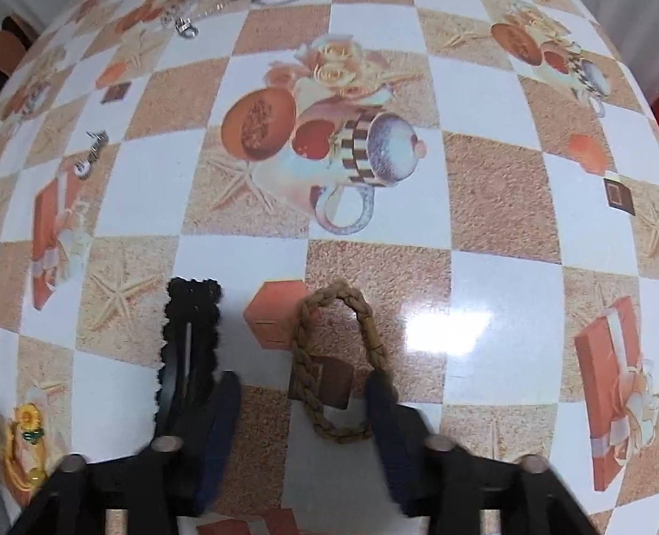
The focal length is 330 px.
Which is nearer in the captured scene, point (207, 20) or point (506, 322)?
point (506, 322)

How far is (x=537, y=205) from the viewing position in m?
0.146

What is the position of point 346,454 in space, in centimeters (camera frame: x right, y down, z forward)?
(0.8, 7.8, 12.4)

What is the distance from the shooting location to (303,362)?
0.135m

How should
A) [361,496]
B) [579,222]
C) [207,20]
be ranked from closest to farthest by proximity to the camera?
1. [361,496]
2. [579,222]
3. [207,20]

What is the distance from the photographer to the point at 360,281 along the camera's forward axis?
0.142m

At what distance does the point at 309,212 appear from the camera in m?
0.152

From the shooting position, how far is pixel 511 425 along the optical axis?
0.121 meters

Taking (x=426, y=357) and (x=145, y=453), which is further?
(x=426, y=357)

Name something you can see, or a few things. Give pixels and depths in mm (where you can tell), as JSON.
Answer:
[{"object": "brown braided bracelet", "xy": [338, 354]}, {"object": "black scalloped hair clip", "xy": [191, 338], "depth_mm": 131}]

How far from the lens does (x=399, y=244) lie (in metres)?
0.145

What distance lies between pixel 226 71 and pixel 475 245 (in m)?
0.181

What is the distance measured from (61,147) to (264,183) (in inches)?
7.23

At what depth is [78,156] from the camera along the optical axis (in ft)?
0.585

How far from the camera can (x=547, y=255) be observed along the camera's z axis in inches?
5.50

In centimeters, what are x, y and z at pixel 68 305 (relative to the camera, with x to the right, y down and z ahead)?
(-15.2, 1.9, 15.0)

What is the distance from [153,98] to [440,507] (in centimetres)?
25.4

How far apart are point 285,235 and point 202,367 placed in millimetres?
70
